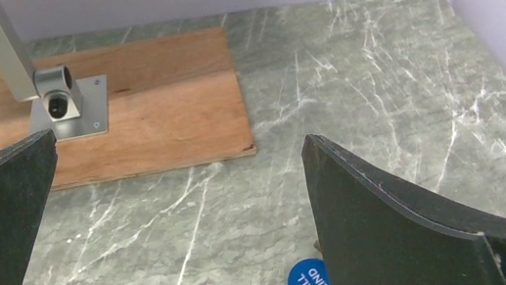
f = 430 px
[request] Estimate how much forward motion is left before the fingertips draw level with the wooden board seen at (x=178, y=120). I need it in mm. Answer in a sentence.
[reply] The wooden board lies ahead of the gripper tips, along the gripper axis, by 222 millimeters.
